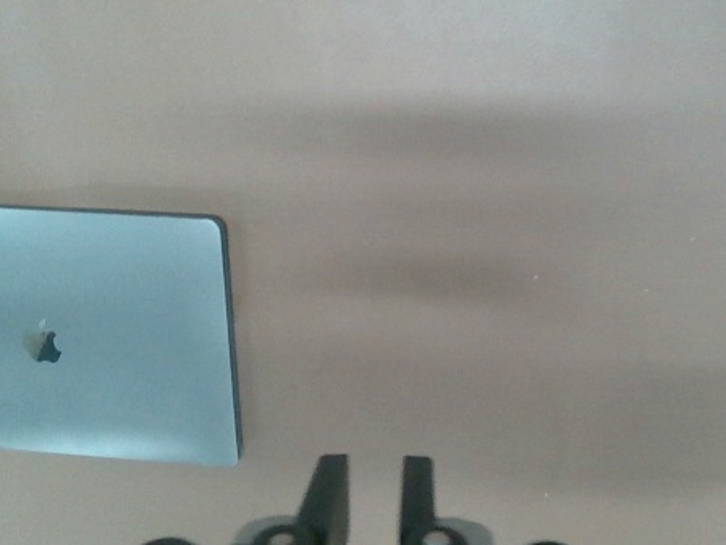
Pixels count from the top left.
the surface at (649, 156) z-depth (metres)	0.403
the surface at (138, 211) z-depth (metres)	0.473
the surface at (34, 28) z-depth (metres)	0.440
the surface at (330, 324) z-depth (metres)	0.481
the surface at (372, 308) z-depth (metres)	0.471
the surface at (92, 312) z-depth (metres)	0.496
